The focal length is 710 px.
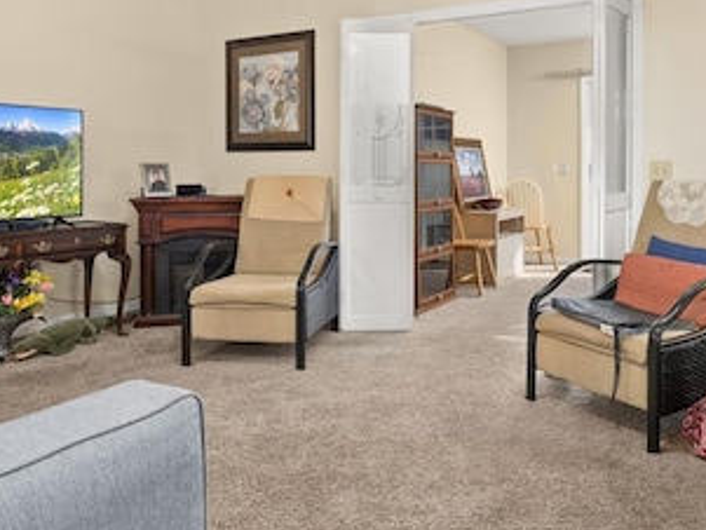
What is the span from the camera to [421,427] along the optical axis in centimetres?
293

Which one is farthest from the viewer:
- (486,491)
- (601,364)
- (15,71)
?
(15,71)

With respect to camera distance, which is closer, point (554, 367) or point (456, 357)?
point (554, 367)

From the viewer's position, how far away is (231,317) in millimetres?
3906

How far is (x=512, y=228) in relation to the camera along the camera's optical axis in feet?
22.3

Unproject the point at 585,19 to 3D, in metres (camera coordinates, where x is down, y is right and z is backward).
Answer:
(-2.31, 2.19, -6.30)

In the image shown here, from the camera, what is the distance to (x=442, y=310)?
5308 millimetres

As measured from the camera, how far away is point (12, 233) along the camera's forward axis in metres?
3.85

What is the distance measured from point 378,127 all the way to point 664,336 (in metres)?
2.46

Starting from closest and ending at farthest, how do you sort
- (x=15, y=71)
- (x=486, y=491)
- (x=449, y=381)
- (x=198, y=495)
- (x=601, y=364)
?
1. (x=198, y=495)
2. (x=486, y=491)
3. (x=601, y=364)
4. (x=449, y=381)
5. (x=15, y=71)

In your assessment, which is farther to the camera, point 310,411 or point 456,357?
point 456,357

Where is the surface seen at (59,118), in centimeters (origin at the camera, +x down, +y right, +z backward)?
(-87, -168, -419)

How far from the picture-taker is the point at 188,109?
5.33 meters

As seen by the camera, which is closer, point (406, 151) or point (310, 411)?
point (310, 411)

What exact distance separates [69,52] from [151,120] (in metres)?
0.75

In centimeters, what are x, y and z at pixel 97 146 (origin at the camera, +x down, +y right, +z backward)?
(-79, -165, -474)

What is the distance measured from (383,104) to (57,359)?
2.39 m

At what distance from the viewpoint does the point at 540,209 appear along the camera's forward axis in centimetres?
779

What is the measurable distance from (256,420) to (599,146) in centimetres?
225

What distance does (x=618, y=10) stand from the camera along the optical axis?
12.6 ft

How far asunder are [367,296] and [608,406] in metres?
1.88

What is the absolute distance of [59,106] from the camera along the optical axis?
14.6ft

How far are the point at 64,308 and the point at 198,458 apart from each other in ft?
12.9
